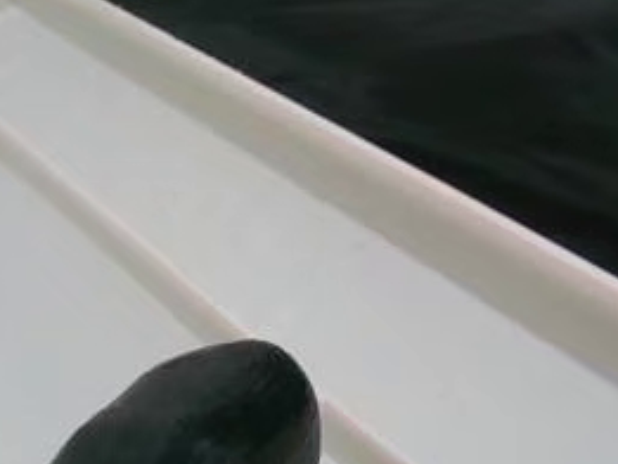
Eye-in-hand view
Comparing how far pixel (604, 216) and pixel (10, 242) are from the camera, the farther is pixel (10, 242).
Of pixel (510, 375) and pixel (567, 15), the camera is farther from pixel (567, 15).
The distance separating pixel (510, 375) and pixel (219, 29) is roughly 0.227 meters.
